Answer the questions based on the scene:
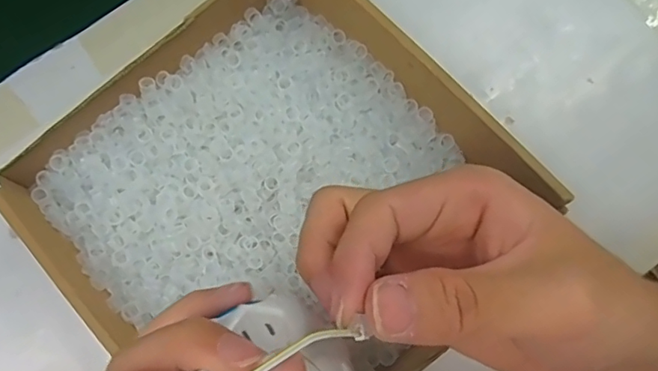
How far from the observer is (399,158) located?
294 millimetres

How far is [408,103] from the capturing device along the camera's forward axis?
293 millimetres

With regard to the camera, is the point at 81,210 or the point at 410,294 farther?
the point at 81,210

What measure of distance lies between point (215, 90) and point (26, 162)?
0.105 m

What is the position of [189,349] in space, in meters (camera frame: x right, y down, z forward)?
(-0.039, 0.045, 0.140)

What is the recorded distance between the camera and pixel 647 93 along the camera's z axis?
347 mm

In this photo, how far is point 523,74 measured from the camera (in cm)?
34.4

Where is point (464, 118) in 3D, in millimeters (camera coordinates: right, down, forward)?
(69, -34, 270)

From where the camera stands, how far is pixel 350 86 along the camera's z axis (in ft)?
0.981

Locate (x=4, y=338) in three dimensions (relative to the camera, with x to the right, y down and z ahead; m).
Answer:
(-0.193, 0.090, 0.293)

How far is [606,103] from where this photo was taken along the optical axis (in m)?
0.342

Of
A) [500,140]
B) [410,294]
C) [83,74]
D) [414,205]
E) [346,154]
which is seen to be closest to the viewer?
[410,294]

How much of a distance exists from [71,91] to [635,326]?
325 mm

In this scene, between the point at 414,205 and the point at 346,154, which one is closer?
the point at 414,205

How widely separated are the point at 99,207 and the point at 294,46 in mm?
141

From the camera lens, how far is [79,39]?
0.334 m

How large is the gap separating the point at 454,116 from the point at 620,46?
0.152 m

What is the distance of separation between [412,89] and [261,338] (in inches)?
6.93

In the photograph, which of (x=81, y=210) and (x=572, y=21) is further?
(x=572, y=21)

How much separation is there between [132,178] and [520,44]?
258mm

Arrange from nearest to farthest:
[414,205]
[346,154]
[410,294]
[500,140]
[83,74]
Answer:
[410,294]
[414,205]
[500,140]
[346,154]
[83,74]

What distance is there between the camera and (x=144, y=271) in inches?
10.44

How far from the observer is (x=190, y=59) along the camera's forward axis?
29.6 cm
